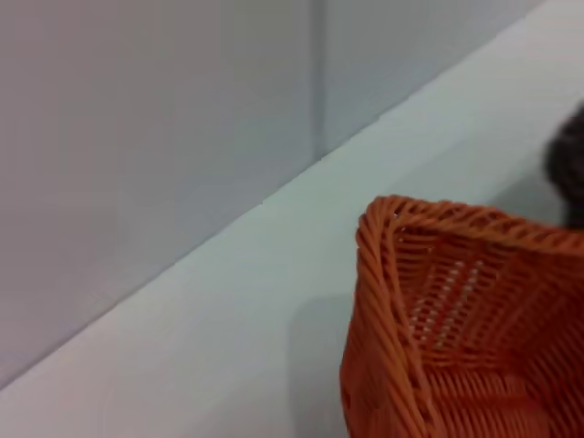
How far does the spot at (334, 266) sit from the pale wall seen at (138, 137) (inches)? Answer in a sentence. Don't guess: give 'absent' if it isn't shown.
Measured point to point, the pale wall seen at (138, 137) and the spot at (334, 266) are 6.7in apart.
Find the orange basket. Give the pixel, then the depth in inches. Don't guess: give 'absent' if it isn't shown.
(456, 319), 13.2in
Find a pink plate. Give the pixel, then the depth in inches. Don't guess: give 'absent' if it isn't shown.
absent
For this image, determine the depth of the spot at (78, 256). Report lengths in inches. Answer in a sentence.
Measured from the camera, the spot at (78, 256) is 14.6in away.
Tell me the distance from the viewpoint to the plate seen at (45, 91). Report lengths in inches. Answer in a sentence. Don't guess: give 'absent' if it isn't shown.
absent
